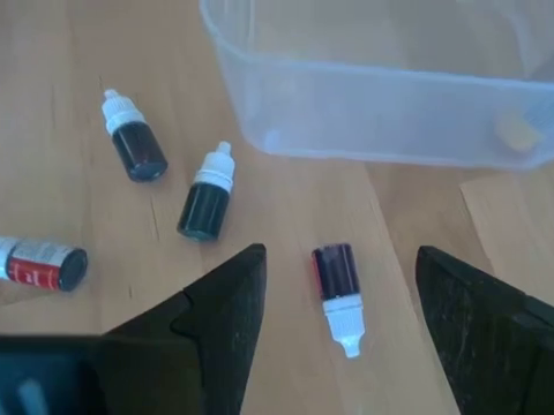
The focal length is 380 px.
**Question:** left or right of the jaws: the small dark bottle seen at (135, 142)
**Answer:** Left, no doubt.

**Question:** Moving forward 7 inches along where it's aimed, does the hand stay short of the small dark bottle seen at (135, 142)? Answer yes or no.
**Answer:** no

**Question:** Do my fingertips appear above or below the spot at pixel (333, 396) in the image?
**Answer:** In the image, the fingertips are above the spot at pixel (333, 396).

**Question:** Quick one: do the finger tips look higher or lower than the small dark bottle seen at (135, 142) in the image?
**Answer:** In the image, the finger tips appear lower than the small dark bottle seen at (135, 142).

